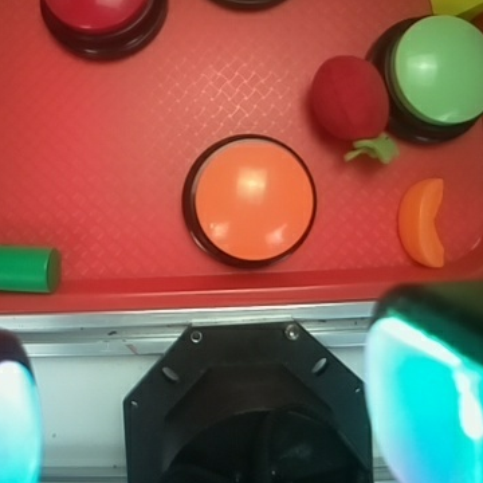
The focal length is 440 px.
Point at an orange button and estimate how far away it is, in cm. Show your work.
Position in the image: (254, 200)
Edge pixels: (183, 201), (315, 201)
Size in the image = 315 - 183 = 132 px
True size ≈ 8.1 cm
Distance from the camera = focal length * true size / size in the image = 440 * 8.1 / 132 = 27.0 cm
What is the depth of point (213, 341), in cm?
27.3
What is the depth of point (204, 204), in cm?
26.5
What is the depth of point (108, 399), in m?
0.29
